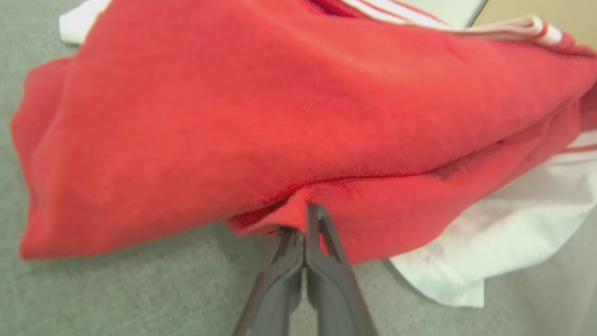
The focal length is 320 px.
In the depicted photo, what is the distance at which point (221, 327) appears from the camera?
0.329 ft

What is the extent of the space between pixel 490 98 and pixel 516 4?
123.5cm

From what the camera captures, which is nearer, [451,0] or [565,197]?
[565,197]

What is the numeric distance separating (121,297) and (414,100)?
121 millimetres

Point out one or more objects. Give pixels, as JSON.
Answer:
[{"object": "garment", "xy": [274, 86]}]

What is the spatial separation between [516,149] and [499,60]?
4.4 centimetres

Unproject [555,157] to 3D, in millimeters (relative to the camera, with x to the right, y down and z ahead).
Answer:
(142, -6, 173)

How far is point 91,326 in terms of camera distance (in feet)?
0.28

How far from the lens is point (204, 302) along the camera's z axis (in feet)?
0.34

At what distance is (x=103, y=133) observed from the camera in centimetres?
9.1

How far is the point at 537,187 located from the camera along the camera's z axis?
170 mm

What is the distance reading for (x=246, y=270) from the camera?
117mm

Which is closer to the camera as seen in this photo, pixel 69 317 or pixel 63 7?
pixel 69 317

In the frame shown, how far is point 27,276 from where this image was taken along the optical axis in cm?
8.7

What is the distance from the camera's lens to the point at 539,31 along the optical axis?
0.17 m

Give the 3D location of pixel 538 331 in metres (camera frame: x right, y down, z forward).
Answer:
(0.137, 0.092, 0.165)

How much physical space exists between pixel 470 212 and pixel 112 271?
166 millimetres
